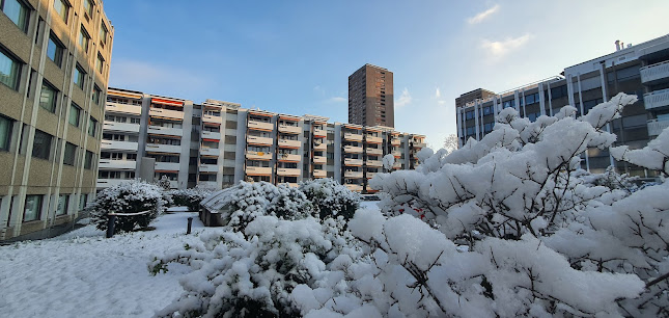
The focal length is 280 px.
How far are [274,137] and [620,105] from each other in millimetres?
46301

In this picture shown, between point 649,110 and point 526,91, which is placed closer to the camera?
point 649,110

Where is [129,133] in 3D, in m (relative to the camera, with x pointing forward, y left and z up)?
(37.45, 27.64, 3.42)

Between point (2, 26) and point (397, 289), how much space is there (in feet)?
53.0

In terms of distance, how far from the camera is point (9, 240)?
10948 millimetres

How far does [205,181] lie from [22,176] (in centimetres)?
2959

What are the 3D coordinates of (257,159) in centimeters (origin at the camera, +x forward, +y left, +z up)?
(4467, 1234, -8)

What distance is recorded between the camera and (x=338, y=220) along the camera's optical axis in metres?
4.58

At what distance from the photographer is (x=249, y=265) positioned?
9.70 ft

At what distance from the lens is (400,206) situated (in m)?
2.65

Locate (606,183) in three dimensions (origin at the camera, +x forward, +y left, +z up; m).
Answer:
(12.22, -11.95, -1.07)

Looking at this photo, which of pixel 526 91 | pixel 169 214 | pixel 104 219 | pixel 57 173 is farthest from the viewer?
pixel 526 91

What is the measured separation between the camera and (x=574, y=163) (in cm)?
310

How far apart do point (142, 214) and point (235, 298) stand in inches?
508

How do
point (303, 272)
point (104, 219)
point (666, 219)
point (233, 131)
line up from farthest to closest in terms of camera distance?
1. point (233, 131)
2. point (104, 219)
3. point (303, 272)
4. point (666, 219)

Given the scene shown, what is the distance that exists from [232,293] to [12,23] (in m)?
15.3

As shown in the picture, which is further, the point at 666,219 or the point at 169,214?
the point at 169,214

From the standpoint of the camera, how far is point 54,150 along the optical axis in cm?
1425

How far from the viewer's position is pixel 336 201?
13.7m

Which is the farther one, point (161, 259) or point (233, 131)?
point (233, 131)

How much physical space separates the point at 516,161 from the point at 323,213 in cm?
1237

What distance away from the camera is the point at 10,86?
1099cm

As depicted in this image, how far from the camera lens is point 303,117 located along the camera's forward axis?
50070mm
